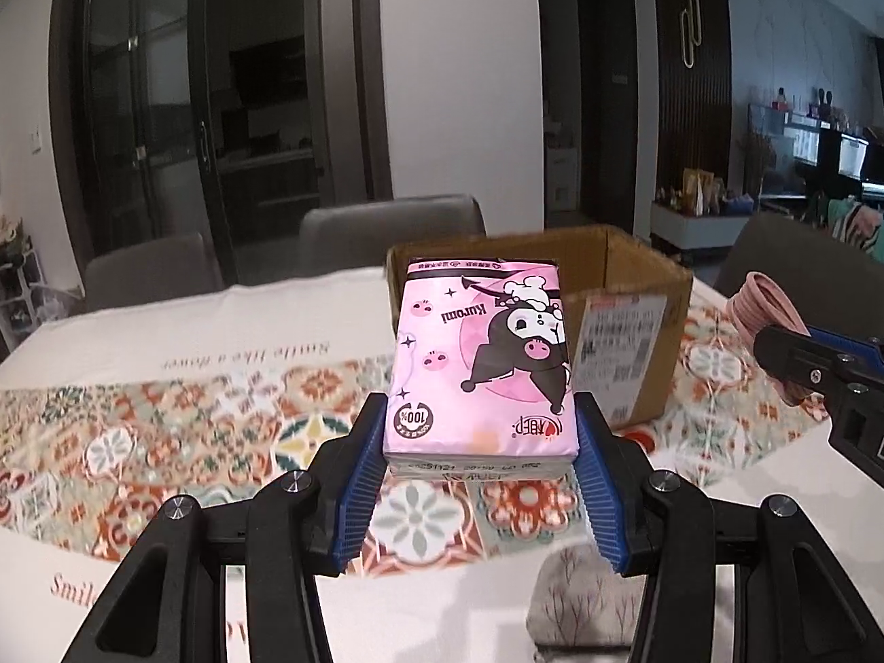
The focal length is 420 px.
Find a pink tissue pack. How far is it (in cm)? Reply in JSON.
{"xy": [482, 403], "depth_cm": 10.6}
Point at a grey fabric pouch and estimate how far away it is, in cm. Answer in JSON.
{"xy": [584, 608], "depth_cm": 20.2}
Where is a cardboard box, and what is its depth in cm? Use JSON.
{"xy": [621, 289], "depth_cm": 28.9}
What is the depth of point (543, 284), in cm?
13.3
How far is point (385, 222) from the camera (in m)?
0.782
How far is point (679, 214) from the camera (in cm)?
227.9
